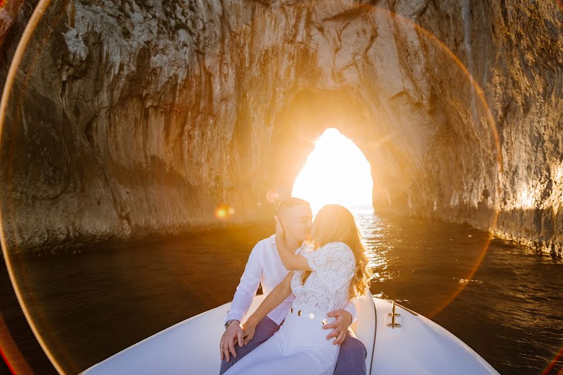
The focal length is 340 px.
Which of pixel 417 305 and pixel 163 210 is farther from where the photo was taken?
pixel 163 210

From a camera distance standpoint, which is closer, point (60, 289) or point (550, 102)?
point (60, 289)

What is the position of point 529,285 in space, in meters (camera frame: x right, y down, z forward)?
(4.36, 1.72, 5.90)

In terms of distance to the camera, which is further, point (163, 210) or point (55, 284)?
point (163, 210)

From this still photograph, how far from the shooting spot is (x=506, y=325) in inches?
166

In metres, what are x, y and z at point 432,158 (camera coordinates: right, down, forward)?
(8.89, -1.71, 19.73)

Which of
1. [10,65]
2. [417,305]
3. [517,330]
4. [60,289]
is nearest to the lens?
[517,330]

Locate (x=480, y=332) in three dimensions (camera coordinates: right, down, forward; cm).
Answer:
(240, 175, 405)

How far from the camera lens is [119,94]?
1270 cm

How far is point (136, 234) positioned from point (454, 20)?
14.8 metres

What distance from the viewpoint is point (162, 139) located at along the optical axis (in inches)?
596

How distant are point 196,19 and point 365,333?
1643cm

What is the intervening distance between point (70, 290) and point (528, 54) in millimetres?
11841

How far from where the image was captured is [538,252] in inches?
347

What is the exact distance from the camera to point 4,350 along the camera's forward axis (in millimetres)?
3578

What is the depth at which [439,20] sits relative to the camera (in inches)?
551

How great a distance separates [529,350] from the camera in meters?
3.58

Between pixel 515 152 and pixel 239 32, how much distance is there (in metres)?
14.0

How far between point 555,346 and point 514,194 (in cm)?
859

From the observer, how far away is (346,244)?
2.07 metres

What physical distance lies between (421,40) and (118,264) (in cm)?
1522

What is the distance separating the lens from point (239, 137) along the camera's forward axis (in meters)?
20.2

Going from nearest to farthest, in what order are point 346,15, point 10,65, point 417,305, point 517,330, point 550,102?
point 517,330 < point 417,305 < point 550,102 < point 10,65 < point 346,15
